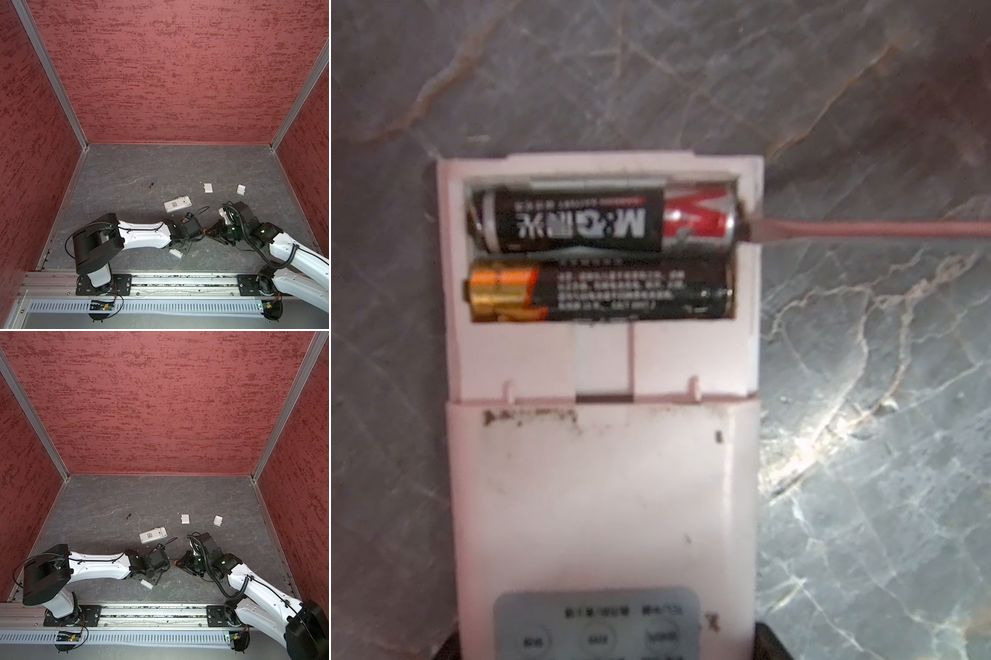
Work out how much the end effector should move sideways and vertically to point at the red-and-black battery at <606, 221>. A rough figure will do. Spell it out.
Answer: Right zero centimetres / up eight centimetres
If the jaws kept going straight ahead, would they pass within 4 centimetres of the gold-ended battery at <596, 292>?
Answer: No
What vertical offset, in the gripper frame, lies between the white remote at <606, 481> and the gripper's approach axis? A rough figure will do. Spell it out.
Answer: Up four centimetres
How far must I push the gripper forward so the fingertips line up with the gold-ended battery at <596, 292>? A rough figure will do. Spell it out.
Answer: One centimetre
